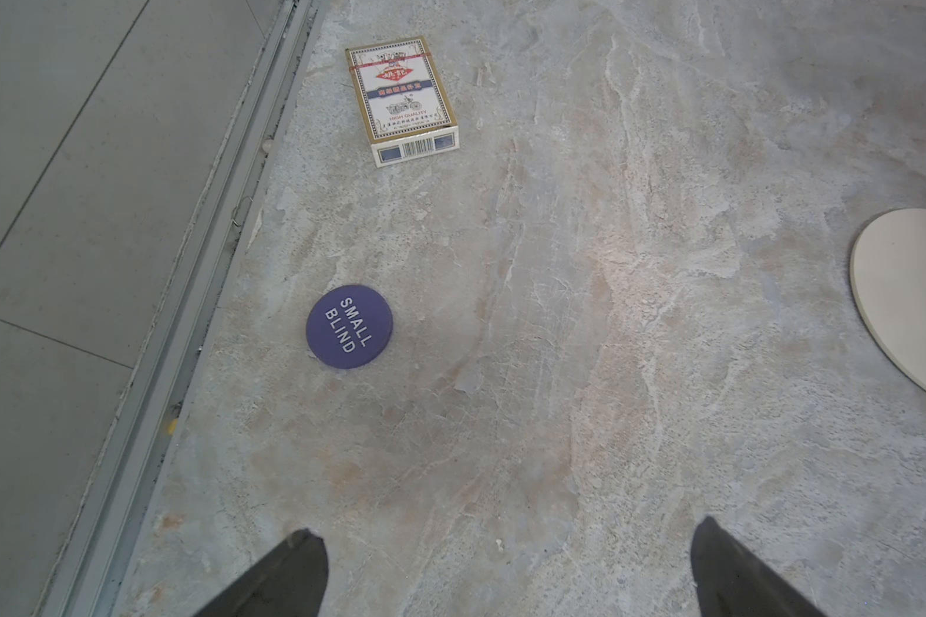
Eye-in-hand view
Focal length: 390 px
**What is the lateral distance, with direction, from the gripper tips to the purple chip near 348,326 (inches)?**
3.6in left

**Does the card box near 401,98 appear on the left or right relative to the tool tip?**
Left

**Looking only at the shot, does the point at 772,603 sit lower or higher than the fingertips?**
Lower

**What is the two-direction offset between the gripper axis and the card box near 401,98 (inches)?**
2.9in left / 3.6in up

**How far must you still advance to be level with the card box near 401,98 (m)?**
Roughly 0.240m

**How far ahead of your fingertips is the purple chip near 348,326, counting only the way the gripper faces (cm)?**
Roughly 13.4cm

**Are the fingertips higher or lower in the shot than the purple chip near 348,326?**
Lower

